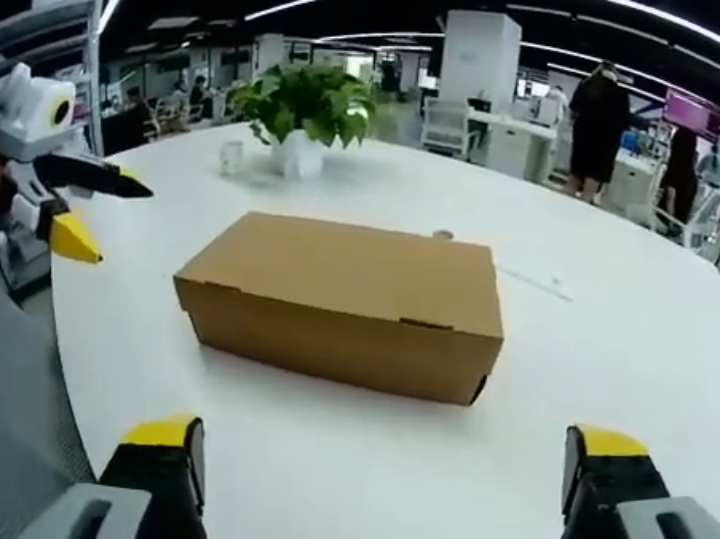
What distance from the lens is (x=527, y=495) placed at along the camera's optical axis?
20.2 cm

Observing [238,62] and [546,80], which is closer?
[546,80]

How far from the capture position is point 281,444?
249 millimetres

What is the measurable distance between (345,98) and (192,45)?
6722 mm

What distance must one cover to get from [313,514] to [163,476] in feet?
0.599

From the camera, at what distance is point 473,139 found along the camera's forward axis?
10.646 ft

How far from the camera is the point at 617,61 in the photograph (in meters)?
3.889

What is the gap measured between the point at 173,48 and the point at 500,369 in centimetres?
735.6

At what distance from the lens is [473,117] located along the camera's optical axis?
3020 millimetres

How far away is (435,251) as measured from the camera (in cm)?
34.4

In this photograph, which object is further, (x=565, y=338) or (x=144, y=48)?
(x=144, y=48)

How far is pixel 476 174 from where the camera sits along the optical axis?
98.7cm

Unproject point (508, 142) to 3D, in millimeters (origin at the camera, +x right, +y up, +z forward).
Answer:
(1383, 1202, 2805)

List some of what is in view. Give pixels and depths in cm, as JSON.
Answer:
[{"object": "box", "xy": [345, 303], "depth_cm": 26.5}]

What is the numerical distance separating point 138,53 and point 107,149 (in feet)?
15.395

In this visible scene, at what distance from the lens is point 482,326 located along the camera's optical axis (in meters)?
0.244

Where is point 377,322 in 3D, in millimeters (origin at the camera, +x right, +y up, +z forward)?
(13, -41, 254)

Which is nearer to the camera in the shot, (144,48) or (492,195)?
(492,195)
